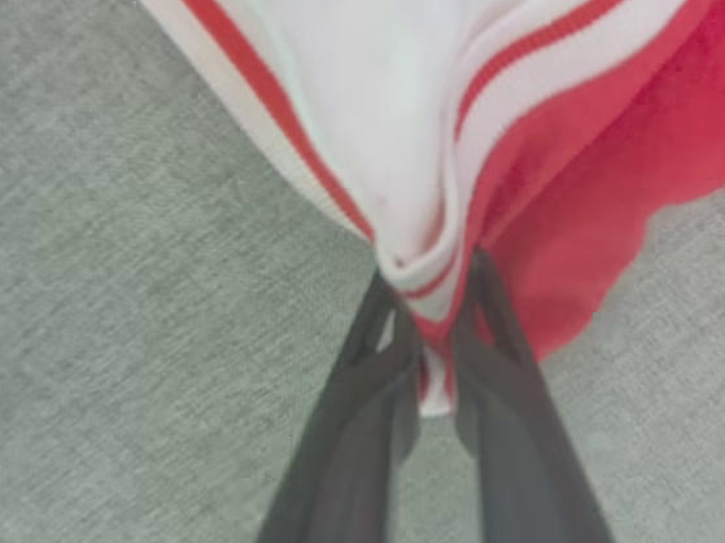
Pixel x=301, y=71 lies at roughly 10.4 cm from the camera.
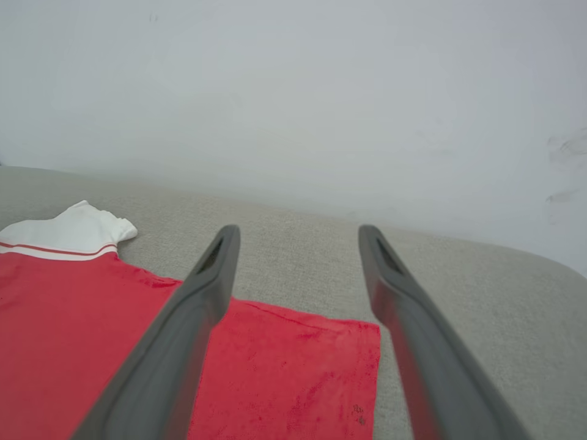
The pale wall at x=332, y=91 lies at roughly 52.1 cm from the camera.
